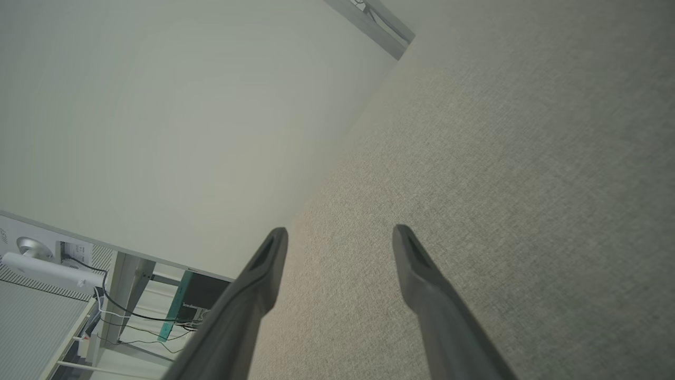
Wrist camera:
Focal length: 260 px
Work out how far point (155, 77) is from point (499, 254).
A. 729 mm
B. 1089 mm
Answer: A.
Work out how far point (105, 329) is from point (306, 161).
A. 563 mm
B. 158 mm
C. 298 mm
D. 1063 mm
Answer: D.
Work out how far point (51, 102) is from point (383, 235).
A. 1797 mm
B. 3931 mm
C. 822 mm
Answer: C.
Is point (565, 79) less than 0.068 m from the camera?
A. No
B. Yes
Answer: A.
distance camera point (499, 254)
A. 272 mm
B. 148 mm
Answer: B.
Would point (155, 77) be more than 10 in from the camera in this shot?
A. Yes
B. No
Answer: A.
